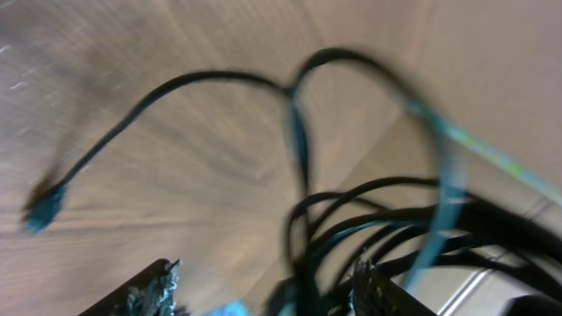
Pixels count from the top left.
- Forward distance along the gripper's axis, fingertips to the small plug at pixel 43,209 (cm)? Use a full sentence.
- Along the gripper's pointing direction, the small plug at pixel 43,209 lies ahead of the fingertips by 11.5 cm.
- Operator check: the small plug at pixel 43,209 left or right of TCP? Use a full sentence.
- Relative to the end effector, the small plug at pixel 43,209 falls on the left.
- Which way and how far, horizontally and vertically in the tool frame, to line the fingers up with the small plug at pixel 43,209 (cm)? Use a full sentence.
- To line the gripper up with the small plug at pixel 43,209 in its own frame, it should move 16.3 cm to the left and 5.3 cm down.
